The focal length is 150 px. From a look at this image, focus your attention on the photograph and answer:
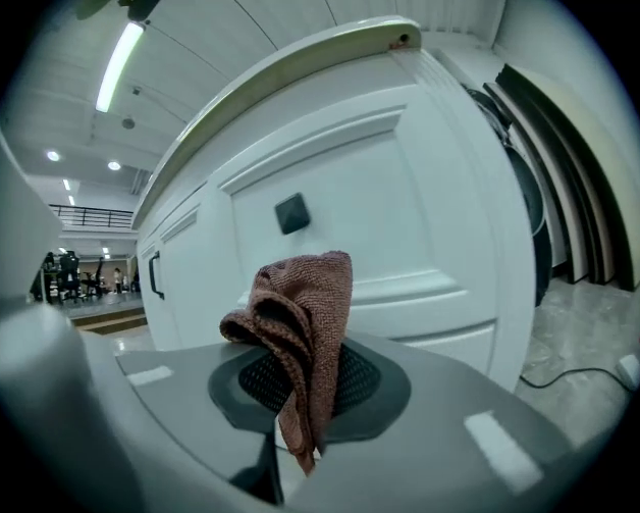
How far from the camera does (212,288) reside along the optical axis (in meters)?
0.194

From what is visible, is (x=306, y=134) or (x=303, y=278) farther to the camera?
(x=306, y=134)

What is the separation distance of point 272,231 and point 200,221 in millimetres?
150

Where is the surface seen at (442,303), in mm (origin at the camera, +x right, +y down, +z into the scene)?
(92, 36, 96)

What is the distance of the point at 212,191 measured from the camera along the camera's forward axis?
17.9 cm

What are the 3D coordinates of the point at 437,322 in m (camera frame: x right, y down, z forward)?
(0.091, 0.052, 0.097)

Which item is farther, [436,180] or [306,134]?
[306,134]

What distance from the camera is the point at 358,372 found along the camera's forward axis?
0.067 m

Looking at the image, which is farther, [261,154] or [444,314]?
[261,154]

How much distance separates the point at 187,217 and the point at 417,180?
1.103 ft

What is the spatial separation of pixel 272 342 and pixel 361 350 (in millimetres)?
46

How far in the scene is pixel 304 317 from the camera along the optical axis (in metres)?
0.077

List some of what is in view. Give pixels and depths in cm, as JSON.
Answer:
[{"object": "cloth", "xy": [299, 322], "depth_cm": 7.4}]

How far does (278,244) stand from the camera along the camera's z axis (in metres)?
0.150

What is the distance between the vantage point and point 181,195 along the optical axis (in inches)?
9.14

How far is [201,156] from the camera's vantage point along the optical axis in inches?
8.17

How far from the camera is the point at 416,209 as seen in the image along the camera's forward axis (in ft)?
0.337

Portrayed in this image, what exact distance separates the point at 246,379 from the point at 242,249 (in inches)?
5.61
